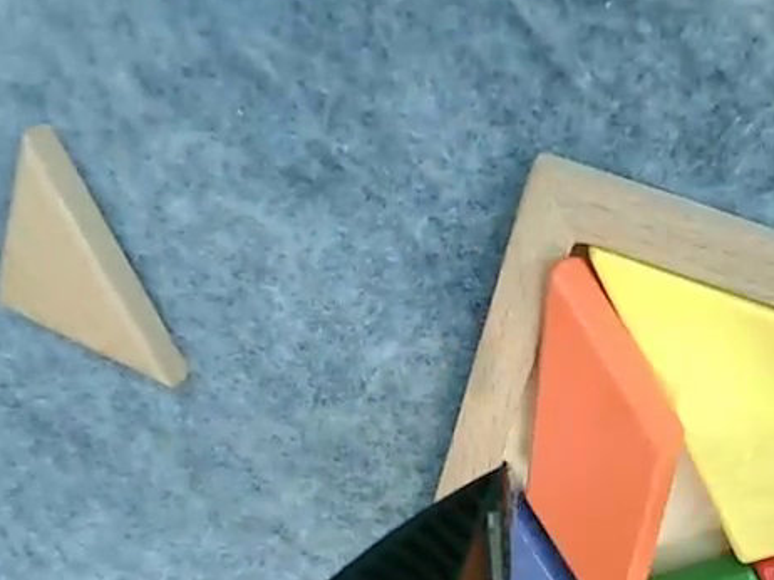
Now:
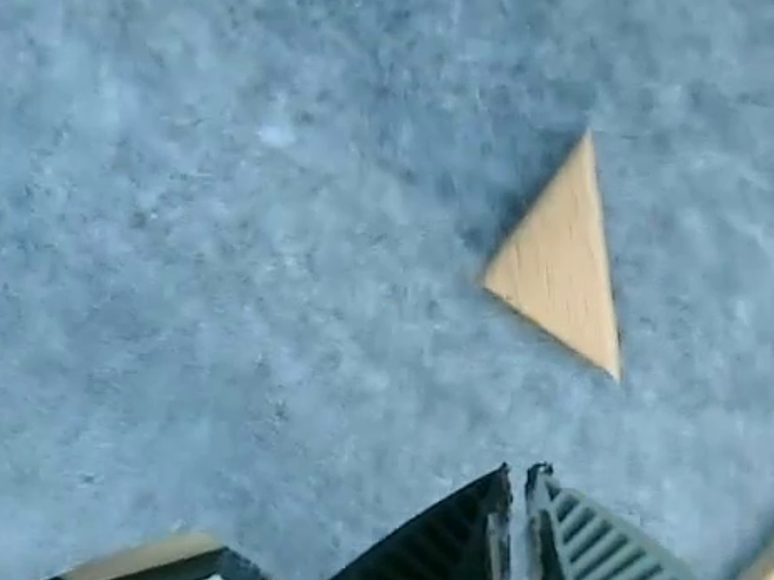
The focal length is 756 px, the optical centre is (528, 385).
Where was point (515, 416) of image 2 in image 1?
[118, 440]
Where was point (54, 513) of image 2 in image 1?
out of view
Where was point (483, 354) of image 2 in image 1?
[63, 379]
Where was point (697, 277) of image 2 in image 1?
[225, 267]
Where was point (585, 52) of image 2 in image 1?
[29, 58]
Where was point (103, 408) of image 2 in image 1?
out of view
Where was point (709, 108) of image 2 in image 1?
[159, 90]
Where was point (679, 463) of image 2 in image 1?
[294, 468]
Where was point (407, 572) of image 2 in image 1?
on the gripper
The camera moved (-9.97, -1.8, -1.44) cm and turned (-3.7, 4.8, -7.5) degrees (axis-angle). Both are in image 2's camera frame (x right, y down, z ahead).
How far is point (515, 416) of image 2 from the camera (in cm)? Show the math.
In image 1: (118, 440)
Lens distortion: small
Without the rotation = (118, 440) rotated by (3.7, -4.8, 7.5) degrees = (32, 332)
Parallax in x = 32 - 515 = -483 px
Pixels from centre = 32 - 528 = -496 px
Depth = (focal length · move right - pixels from centre · move ahead) / parallax = (756 · (-9.97) - (-496) · (-1.44)) / (-483) = (-7537.32 - 714.24) / (-483) = -8251.56 / (-483) = 17.1 cm
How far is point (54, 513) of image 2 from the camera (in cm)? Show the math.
In image 1: out of view, so can't triangulate
Depth ≈ 19.7 cm
